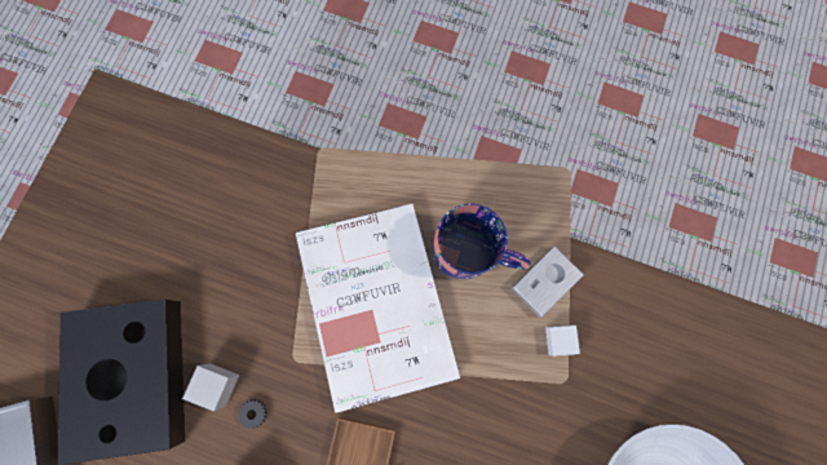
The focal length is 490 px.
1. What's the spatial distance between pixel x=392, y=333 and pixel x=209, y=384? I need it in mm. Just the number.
190
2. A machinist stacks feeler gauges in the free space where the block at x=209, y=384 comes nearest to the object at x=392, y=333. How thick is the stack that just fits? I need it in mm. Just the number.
94
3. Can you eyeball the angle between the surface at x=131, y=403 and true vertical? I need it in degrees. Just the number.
90
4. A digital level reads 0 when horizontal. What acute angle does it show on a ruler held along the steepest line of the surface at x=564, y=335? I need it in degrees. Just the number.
0
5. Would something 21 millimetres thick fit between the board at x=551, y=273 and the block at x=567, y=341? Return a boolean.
False
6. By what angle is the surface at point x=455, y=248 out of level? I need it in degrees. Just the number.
0
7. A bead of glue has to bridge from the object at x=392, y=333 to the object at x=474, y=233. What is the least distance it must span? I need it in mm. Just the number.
8
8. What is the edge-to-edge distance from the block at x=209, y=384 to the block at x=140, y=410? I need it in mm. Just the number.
14
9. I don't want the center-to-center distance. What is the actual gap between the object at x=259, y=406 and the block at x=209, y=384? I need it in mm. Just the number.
16
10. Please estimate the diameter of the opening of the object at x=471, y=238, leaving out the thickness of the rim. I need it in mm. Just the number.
68
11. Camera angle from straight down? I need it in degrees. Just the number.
12
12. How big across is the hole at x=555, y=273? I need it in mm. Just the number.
22
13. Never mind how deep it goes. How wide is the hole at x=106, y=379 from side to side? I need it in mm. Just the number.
41
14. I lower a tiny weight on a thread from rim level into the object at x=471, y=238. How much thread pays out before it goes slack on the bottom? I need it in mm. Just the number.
69
